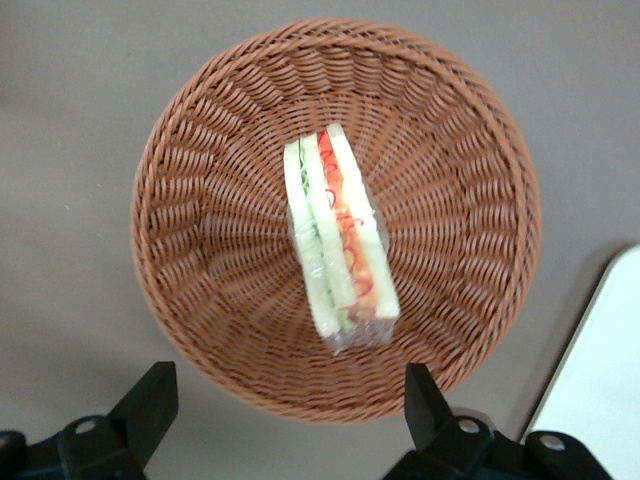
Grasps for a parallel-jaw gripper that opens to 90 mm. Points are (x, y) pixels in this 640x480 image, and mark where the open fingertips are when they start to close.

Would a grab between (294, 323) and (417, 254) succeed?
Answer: Yes

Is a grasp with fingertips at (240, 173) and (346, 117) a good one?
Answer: No

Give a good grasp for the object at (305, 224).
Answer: [[282, 305], [415, 239]]

